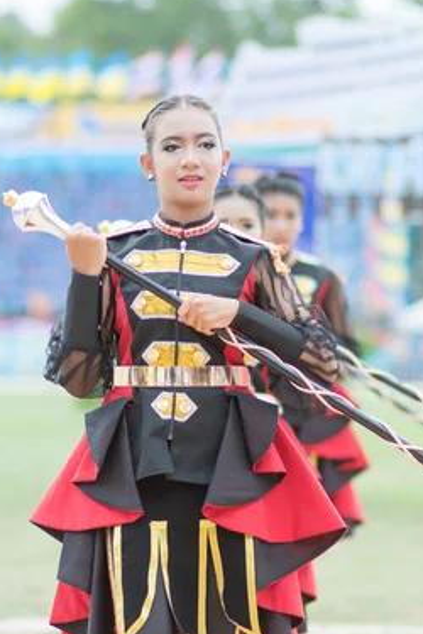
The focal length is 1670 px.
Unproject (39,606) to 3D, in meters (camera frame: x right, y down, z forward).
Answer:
(-0.91, 1.53, 8.81)

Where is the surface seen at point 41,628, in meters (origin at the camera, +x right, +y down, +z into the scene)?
(-0.81, 1.48, 7.91)

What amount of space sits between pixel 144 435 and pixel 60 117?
49862 millimetres

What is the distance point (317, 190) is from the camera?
31.9 meters

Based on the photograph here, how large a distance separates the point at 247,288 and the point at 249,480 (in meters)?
0.51

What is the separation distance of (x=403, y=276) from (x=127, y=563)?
4662cm

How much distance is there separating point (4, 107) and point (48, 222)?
167 ft

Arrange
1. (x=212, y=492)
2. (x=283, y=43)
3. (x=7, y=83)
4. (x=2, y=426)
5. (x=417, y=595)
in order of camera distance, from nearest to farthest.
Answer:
(x=212, y=492) < (x=417, y=595) < (x=2, y=426) < (x=7, y=83) < (x=283, y=43)

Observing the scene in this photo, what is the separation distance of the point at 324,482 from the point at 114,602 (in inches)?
108

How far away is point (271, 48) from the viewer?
233 ft

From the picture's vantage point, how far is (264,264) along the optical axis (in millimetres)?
4176

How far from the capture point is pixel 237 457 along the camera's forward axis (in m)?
3.91

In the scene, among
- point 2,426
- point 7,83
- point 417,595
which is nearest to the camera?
point 417,595

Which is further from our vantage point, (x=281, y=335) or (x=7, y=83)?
(x=7, y=83)

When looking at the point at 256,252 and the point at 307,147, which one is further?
the point at 307,147

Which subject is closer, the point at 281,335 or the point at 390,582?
the point at 281,335

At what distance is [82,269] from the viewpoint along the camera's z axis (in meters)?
3.92

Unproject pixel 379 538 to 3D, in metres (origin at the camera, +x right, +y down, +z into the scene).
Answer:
(1.24, 1.63, 12.23)

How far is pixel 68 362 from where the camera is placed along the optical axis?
400cm

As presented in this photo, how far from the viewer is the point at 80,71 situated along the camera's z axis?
5432 cm

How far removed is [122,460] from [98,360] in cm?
28

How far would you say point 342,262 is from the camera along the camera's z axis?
167 ft

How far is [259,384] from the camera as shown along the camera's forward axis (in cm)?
597
